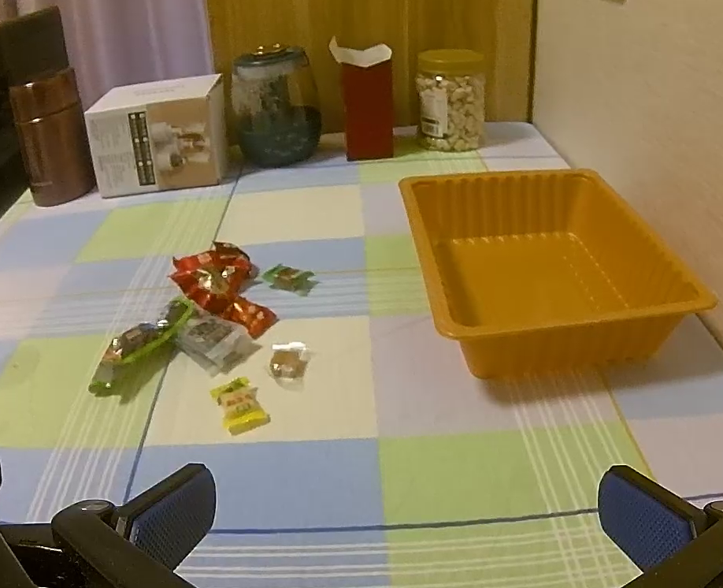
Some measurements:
For this image, determine the depth of the spot at (29, 171). Answer in meters. Round it. Answer: The camera is 0.78 m from the spot at (29, 171).
The spot at (29, 171) is how far from the spot at (61, 421) in meters? Round it. Answer: Around 0.53 m, point to point.
The spot at (701, 128) and the spot at (224, 567): which is further from the camera? Answer: the spot at (701, 128)
Tell me the distance from the viewpoint to the spot at (50, 380). Answer in meters. Round it. Answer: The spot at (50, 380) sits about 0.47 m away.
Please verify whether the lens is less than 0.18 m from the spot at (61, 421). Yes or no? Answer: No.
If you measured from the camera, would the spot at (364, 415) or the spot at (76, 62) be closer? Answer: Closer: the spot at (364, 415)
how far is it the spot at (224, 567) to the spot at (76, 62)
Answer in meters. Round it. Answer: 1.78 m or so.
